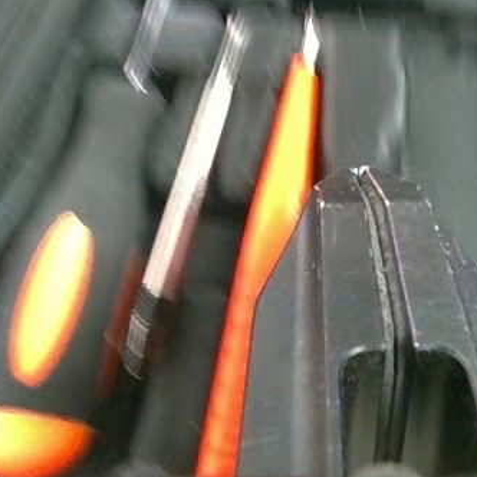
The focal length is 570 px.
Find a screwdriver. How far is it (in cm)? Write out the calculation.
Location: (52, 332)
Endpoints: (5, 258), (131, 299)
Size in pixels = sqrt((131 - 5)^2 + (299 - 258)^2) = 133 px
Actual size: about 2.5 cm
Depth = focal length * actual size / size in pixels = 570 * 2.5 / 133 = 10.7 cm
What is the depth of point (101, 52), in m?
0.140
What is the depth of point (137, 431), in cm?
10.4
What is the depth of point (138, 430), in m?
0.103
